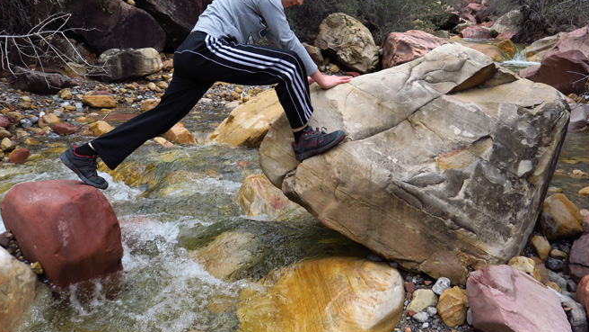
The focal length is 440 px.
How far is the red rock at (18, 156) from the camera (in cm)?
464.8
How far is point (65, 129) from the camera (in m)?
5.602
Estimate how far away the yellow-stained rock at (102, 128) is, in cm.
553.9
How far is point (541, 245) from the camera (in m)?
2.679
